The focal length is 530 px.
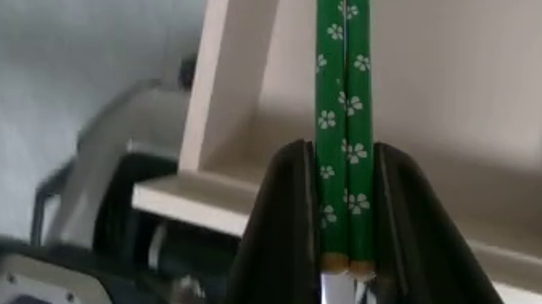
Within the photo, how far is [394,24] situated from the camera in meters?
0.548

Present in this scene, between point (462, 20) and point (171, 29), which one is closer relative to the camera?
point (462, 20)

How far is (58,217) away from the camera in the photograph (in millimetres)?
819

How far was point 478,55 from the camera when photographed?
52.9 centimetres

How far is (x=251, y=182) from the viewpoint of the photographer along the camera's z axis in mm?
454

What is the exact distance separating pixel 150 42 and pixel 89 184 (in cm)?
32.8

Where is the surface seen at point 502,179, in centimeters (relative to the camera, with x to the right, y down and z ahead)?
(23.9, 2.8, 52.6)

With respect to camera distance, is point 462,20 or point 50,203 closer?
point 462,20

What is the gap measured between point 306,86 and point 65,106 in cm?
66.7

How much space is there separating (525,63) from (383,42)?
5.68 inches

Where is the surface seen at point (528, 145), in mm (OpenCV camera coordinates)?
(263, -7, 519)

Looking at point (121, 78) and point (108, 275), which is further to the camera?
point (121, 78)

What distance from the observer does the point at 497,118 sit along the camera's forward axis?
52.6 cm

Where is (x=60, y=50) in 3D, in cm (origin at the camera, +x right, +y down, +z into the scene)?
(-40.6, -19.6, 105.3)

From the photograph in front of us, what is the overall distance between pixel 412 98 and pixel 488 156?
0.098m

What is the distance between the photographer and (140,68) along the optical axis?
1.009 metres

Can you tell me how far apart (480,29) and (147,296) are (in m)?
0.408

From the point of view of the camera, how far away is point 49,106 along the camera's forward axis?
1078mm

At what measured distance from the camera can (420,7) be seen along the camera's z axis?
1.774ft

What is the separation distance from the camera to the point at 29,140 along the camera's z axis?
110.4 cm

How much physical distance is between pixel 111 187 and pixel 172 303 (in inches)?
15.21
